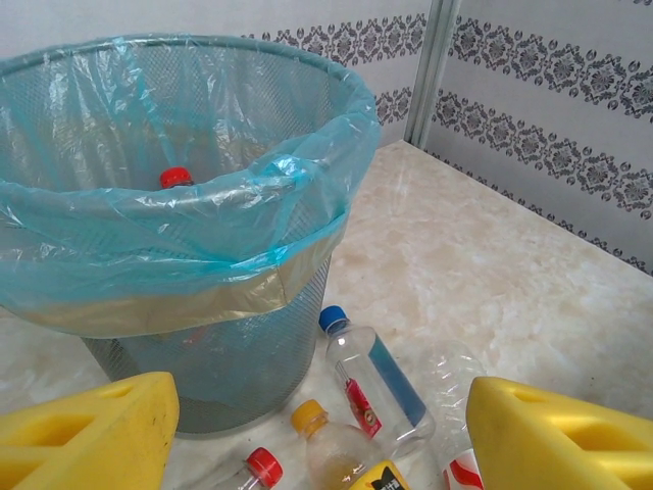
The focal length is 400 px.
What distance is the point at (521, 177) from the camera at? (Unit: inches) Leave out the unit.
29.5
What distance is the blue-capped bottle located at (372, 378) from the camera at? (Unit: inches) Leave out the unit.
14.9
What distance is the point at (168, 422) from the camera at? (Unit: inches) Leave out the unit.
3.6
